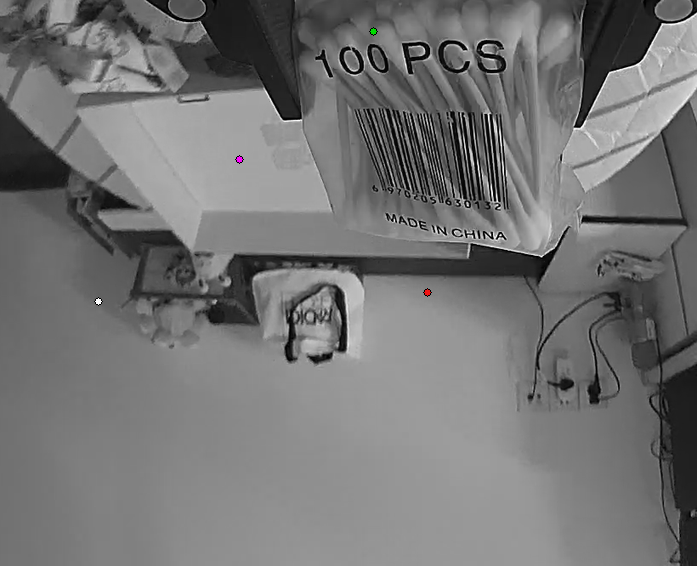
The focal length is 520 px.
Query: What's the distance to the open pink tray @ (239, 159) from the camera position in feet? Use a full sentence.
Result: Relative to the camera, the open pink tray @ (239, 159) sits at a depth of 1.7 feet.
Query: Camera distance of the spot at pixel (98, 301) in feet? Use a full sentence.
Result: The picture puts the spot at pixel (98, 301) at a depth of 6.5 feet.
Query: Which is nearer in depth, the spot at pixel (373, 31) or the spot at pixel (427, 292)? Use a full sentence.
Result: Depth-wise, of the spot at pixel (373, 31) and the spot at pixel (427, 292), the nearer is the spot at pixel (373, 31).
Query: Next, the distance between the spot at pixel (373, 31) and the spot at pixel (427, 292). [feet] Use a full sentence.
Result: The Euclidean distance from the spot at pixel (373, 31) to the spot at pixel (427, 292) measures 5.6 feet.
